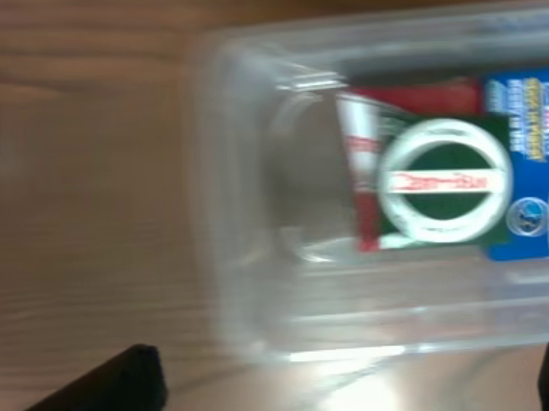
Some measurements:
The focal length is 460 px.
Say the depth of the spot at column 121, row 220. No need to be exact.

It's 12 inches away.

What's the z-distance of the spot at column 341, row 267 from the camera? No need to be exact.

Maybe 11 inches.

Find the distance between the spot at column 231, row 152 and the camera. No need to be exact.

11 inches.

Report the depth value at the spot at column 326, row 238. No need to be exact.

Approximately 11 inches.

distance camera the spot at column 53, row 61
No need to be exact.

Close to 11 inches.

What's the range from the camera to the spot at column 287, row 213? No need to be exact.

Approximately 11 inches.

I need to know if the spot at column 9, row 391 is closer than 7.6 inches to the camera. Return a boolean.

False

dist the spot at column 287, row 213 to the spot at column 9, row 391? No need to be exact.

That's roughly 9 inches.

